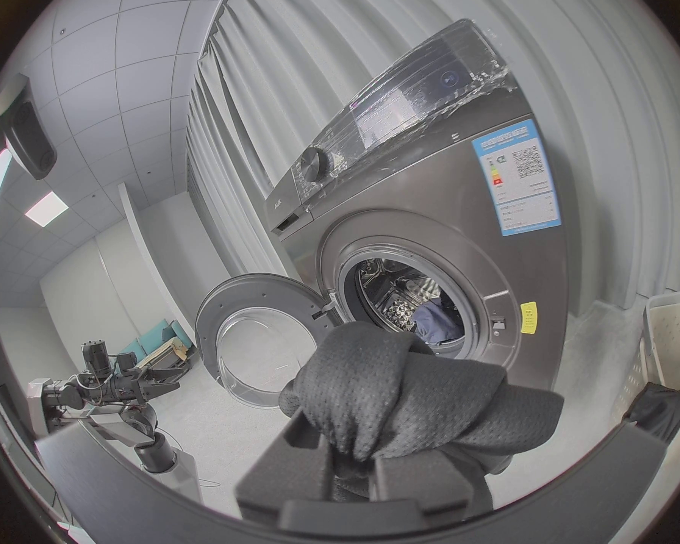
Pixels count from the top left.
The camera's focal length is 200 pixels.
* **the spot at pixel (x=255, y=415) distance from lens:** 93.4cm
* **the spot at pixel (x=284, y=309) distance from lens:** 50.9cm
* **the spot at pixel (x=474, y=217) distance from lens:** 19.6cm
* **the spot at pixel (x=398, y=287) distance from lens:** 76.9cm
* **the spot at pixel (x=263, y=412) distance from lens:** 92.8cm
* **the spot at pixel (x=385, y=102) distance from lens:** 18.8cm
